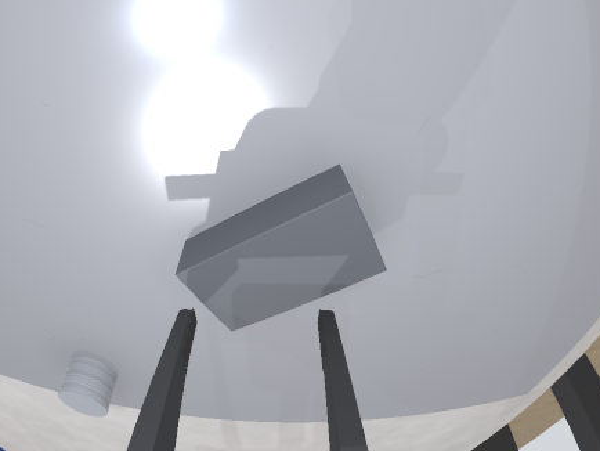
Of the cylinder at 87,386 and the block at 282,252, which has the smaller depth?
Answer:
The block
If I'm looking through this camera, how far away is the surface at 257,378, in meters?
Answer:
About 0.216 metres
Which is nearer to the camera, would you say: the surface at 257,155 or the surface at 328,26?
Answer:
The surface at 328,26
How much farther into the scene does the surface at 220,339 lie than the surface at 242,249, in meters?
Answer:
About 0.067 metres
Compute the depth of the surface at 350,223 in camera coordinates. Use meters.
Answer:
About 0.120 metres
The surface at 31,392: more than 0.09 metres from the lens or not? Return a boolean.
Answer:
True
